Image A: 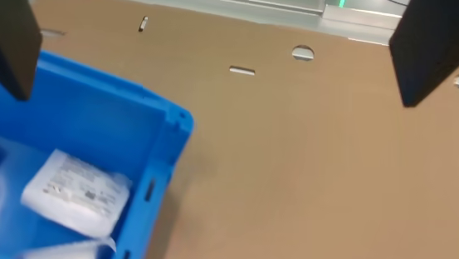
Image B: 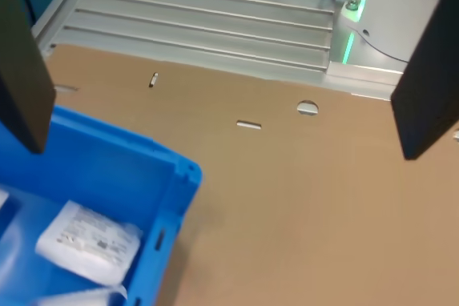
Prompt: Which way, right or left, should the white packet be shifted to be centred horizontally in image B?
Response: right

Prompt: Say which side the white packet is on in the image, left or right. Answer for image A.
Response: left

